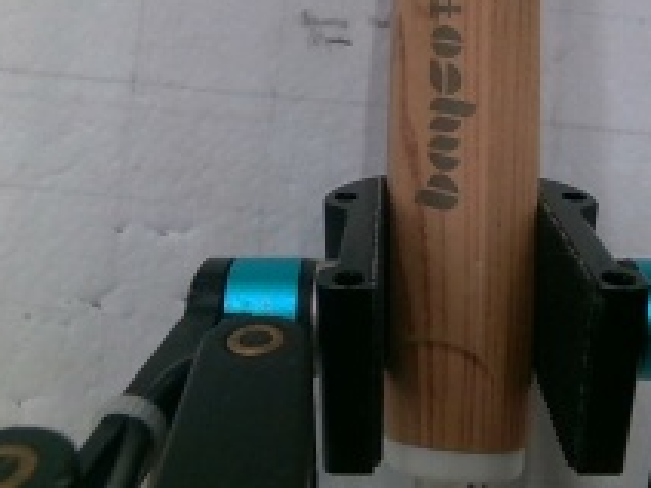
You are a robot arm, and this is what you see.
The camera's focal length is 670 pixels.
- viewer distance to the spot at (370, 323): 6.9 cm
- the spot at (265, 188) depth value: 11.2 cm
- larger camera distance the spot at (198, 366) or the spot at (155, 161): the spot at (155, 161)
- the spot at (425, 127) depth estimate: 8.0 cm
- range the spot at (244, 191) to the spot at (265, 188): 0.4 cm
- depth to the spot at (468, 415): 7.8 cm
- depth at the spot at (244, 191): 11.2 cm
